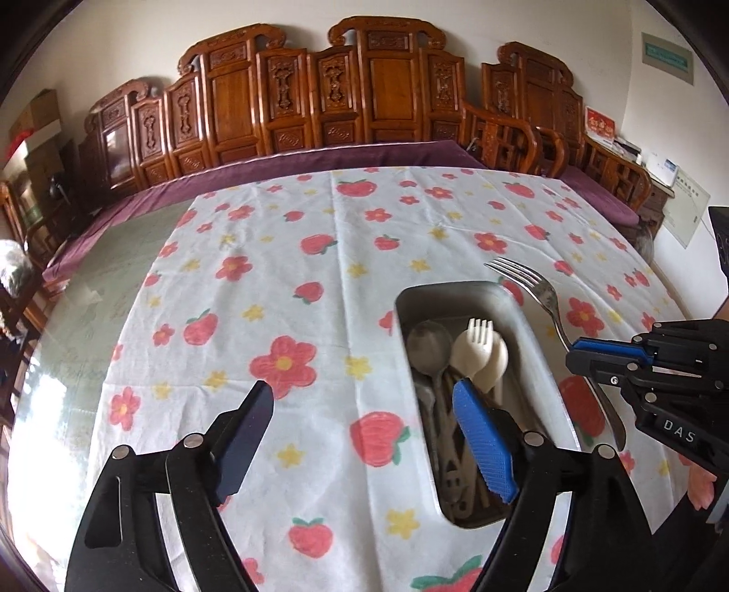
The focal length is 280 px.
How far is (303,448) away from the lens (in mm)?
212

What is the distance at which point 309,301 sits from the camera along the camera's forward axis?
0.320 m

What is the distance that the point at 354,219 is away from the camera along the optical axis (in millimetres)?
431

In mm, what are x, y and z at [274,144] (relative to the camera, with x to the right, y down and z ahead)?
(-391, -723, 1027)

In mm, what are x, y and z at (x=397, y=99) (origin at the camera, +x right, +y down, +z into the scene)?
(147, -912, 954)

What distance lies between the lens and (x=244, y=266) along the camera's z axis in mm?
366

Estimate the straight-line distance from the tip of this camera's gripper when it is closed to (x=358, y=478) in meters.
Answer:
0.119

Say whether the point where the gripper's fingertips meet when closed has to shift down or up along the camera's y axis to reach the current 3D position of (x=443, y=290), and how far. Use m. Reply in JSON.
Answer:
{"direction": "up", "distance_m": 0.053}

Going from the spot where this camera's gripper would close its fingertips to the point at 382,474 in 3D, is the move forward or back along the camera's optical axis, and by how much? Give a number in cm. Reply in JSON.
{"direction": "forward", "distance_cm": 6.6}

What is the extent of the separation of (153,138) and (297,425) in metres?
1.484

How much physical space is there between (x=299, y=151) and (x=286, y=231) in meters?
0.832

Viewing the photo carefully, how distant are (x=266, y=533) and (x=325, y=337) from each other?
199 millimetres

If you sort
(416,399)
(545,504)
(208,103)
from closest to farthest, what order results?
(545,504) < (416,399) < (208,103)

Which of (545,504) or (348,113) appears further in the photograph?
(348,113)

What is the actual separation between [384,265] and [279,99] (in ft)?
3.518

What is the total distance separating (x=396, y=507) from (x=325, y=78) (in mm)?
1341

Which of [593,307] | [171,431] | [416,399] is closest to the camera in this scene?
[416,399]

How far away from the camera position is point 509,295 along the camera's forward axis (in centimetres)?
24.8

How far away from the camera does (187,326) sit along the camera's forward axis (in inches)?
11.74

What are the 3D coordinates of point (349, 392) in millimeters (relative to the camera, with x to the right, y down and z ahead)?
(-13, 75, 246)

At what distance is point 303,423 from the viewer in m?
0.227

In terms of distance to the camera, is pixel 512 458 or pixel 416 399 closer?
pixel 512 458

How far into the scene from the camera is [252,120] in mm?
940

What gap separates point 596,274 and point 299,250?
48.5cm

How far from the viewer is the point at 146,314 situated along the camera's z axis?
1.024 ft

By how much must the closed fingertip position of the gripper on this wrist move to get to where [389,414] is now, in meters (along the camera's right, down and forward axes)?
(0.023, 0.056, 0.102)

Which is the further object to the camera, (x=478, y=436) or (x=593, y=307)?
(x=593, y=307)
